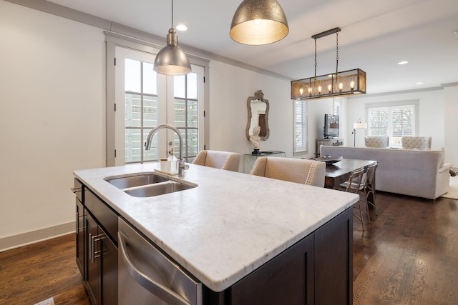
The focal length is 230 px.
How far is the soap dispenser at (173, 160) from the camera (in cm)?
176.6
